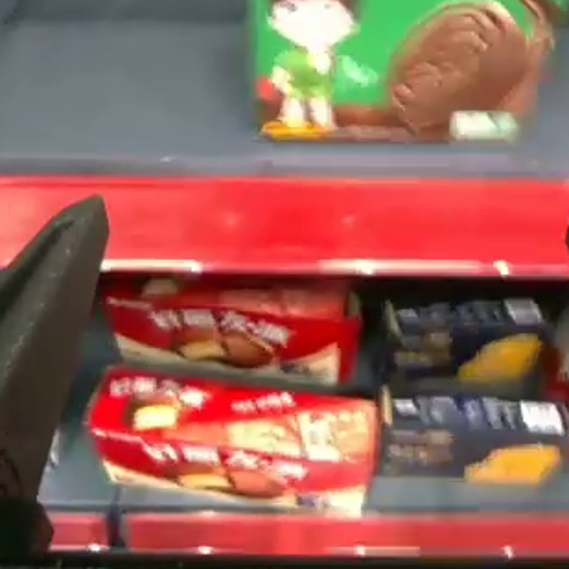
**Question:** Ignore everything else; how wide is the red snack box at [242, 442]?
**Answer:** around 0.10 meters

